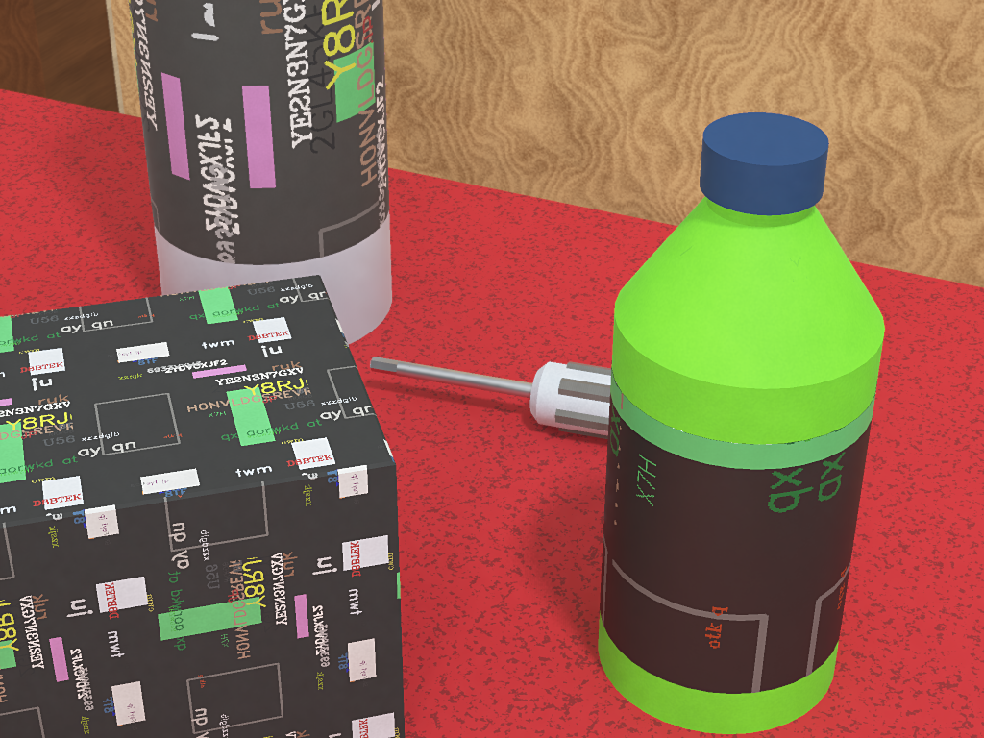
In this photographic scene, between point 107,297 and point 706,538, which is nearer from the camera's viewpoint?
point 706,538

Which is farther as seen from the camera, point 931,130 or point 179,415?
point 931,130

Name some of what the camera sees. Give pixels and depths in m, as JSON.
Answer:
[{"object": "bottle", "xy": [737, 443], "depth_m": 0.422}]

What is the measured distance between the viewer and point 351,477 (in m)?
0.415

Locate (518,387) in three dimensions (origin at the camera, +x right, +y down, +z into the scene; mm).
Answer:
(9, 6, 595)

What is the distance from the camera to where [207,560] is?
1.366ft

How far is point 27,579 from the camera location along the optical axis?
405 millimetres

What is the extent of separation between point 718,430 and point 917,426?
201 millimetres

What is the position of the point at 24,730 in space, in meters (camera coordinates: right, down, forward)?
(-0.116, 0.090, 0.428)

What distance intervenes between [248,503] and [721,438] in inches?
4.54

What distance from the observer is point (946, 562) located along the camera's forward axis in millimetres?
537

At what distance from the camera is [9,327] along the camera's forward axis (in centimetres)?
46.8

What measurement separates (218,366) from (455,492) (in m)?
0.135

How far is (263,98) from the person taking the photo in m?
0.578

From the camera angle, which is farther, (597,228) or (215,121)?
(597,228)

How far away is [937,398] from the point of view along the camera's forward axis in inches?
24.20

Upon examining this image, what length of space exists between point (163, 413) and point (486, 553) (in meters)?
0.141

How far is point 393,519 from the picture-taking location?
0.425m
